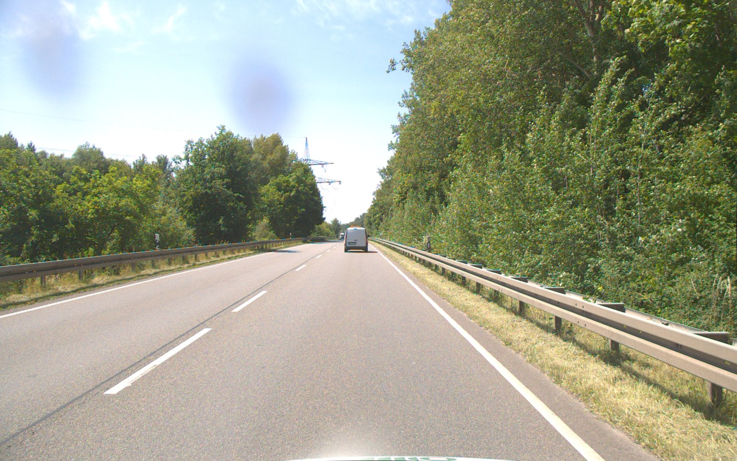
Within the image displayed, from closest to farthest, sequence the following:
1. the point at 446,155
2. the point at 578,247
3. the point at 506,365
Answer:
the point at 506,365 → the point at 578,247 → the point at 446,155

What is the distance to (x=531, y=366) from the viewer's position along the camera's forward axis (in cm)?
710

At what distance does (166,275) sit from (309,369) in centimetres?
1485

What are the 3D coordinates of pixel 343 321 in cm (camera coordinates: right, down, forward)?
(-52, 152, 1039)

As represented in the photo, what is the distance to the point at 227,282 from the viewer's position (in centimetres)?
1790

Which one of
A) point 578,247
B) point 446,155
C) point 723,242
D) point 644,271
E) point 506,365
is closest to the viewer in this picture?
point 506,365

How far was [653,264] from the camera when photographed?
12.0 metres

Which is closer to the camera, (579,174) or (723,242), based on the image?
(723,242)

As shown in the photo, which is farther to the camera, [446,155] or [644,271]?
[446,155]

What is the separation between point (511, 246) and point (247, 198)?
33.6 m

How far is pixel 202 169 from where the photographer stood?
4593 cm

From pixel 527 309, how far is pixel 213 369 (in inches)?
236

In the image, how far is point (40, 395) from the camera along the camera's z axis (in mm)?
5692

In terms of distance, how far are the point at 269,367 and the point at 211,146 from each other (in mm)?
42706

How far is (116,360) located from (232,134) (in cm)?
4190

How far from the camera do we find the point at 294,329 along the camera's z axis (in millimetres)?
9693

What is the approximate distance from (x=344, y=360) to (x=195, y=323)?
147 inches

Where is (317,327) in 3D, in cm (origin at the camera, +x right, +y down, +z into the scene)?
(-90, 151, 977)

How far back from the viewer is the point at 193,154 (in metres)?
46.1

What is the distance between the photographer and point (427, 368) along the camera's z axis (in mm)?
6931

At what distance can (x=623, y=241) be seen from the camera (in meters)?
13.0

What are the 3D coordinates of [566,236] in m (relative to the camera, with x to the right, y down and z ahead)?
(4.15, 0.19, 13.37)

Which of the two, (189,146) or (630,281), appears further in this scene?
(189,146)
